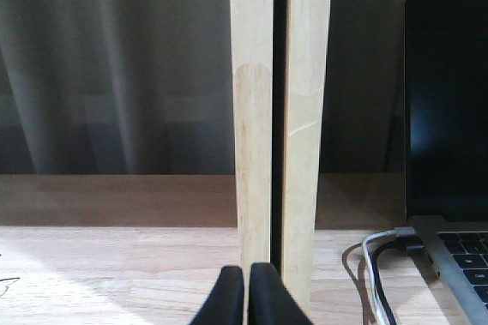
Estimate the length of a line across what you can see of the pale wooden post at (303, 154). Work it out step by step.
Actual size ≈ 1.7 cm
Edge pixels: (285, 153), (318, 155)
Size in the image = √((318 - 285)² + (155 - 153)²) = 33 px
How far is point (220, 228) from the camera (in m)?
0.435
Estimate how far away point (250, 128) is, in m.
0.202
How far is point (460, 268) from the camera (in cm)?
35.3
